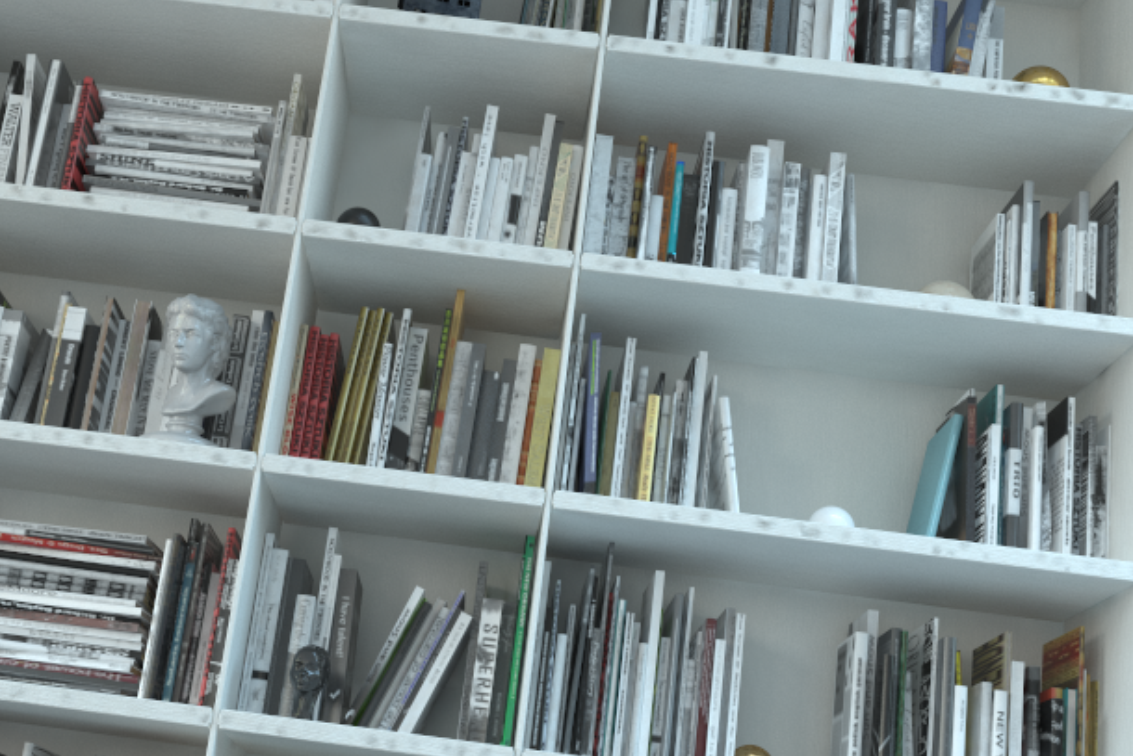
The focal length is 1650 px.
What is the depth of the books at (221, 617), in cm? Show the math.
Endpoints: (237, 532), (206, 705)
Physical size ≈ 26.5 cm
Size in pixels = √((237 − 206)² + (705 − 532)²) = 176 px
Distance = focal length × physical size ÷ size in pixels = 1650 × 26.5 ÷ 176 = 248.4 cm
